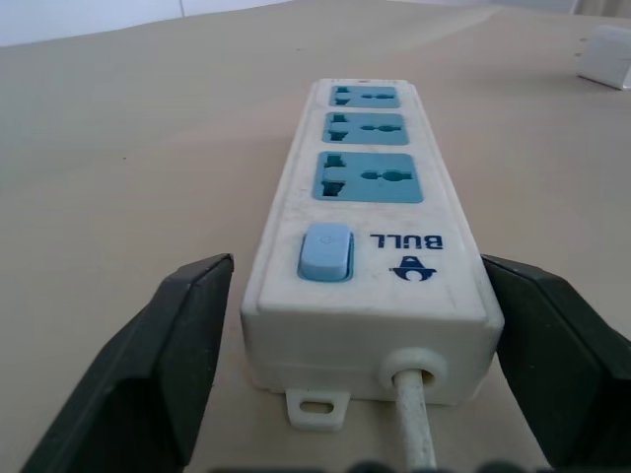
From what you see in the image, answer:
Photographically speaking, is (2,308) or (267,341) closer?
(267,341)

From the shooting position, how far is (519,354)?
0.261 feet

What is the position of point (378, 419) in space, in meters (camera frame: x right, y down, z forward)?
(0.016, 0.046, 0.098)

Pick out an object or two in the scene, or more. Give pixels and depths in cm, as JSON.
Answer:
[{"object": "small white block", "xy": [606, 54], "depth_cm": 29.6}]

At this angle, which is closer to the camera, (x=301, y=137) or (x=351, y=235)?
(x=351, y=235)

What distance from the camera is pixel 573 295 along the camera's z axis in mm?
71

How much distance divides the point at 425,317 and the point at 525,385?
24 millimetres

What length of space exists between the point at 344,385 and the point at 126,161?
0.580 ft

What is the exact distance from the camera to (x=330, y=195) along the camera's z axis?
11.8 centimetres

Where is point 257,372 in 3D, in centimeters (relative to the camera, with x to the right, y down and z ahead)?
(-1.4, 3.3, 9.5)

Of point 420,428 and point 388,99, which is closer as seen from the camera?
point 420,428

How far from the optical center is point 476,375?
8.9 centimetres

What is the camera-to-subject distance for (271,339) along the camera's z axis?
86mm

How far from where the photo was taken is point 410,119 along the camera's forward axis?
0.524ft

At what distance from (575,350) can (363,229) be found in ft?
0.176

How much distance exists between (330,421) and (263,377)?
0.064ft

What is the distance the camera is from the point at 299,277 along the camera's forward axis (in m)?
0.087

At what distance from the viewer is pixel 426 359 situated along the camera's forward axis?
8.4 cm
